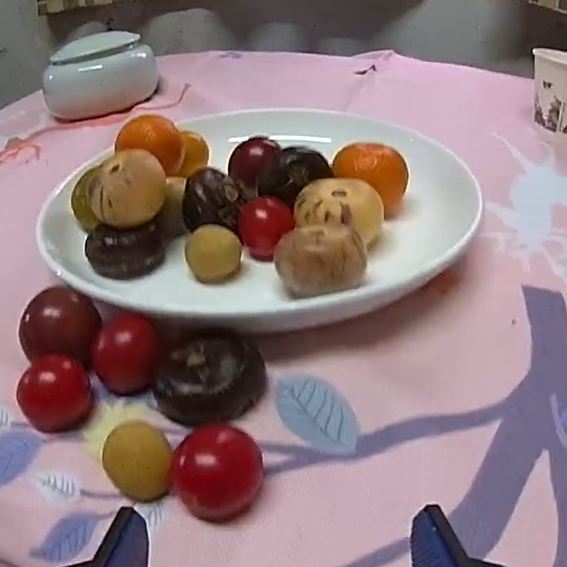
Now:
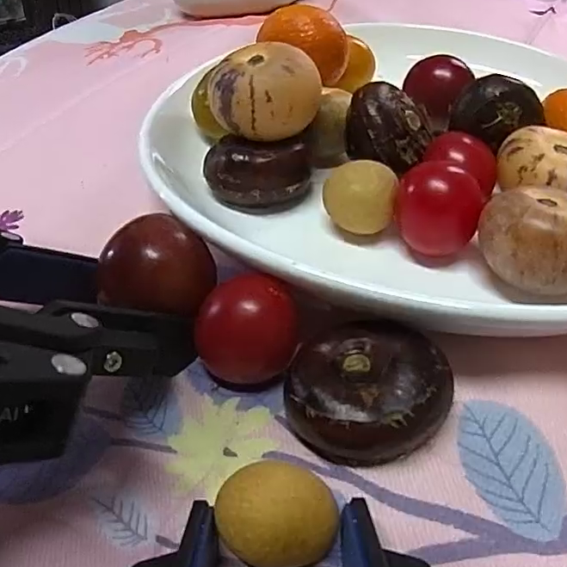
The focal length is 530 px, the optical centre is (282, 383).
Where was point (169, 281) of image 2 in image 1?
[71, 330]
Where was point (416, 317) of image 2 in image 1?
[232, 324]
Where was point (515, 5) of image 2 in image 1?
[342, 69]
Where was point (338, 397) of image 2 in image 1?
[184, 381]
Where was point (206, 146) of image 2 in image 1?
[85, 235]
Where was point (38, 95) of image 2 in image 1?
out of view
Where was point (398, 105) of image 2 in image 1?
[219, 184]
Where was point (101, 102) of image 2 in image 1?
out of view
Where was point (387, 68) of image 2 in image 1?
[218, 152]
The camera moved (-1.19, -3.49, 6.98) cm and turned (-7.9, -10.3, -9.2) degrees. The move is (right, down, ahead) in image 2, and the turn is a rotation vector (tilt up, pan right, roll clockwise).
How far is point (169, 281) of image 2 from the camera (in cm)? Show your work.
In image 1: (71, 330)
Lens distortion: too large to triangulate
Estimated depth ≈ 14.7 cm
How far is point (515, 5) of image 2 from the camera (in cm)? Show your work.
In image 1: (342, 69)
Lens distortion: too large to triangulate
Estimated depth ≈ 41.0 cm
